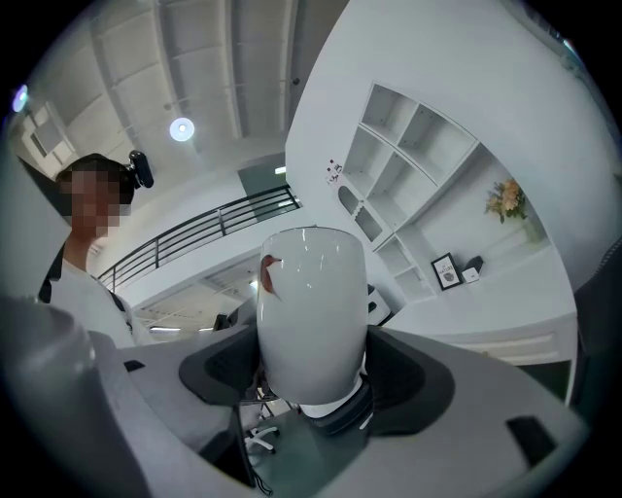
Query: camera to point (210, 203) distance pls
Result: 2.82 m from the camera.
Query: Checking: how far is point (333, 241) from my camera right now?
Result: Roughly 0.09 m from the viewpoint.
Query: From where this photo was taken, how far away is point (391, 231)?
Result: Roughly 0.89 m.
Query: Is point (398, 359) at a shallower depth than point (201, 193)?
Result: yes
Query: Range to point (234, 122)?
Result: 2.63 m.
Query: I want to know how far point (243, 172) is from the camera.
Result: Around 3.46 m.
